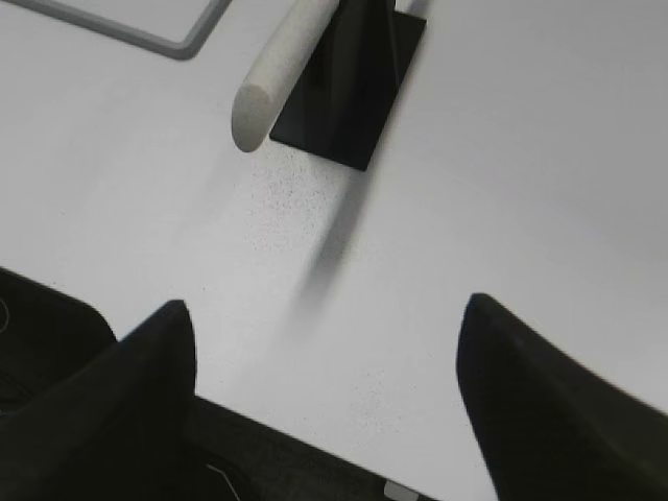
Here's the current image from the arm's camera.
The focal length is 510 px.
How far must I push the gripper forward so the fingertips line up with the knife handle at [277, 71]? Say it as you would aloud. Fourteen centimetres
Relative to the gripper, how far over to the left or right is the knife handle at [277, 71]? Say it as you would aloud. Left by two centimetres
camera view, up or down, to get the fingers pointed at the knife handle at [277, 71] Up
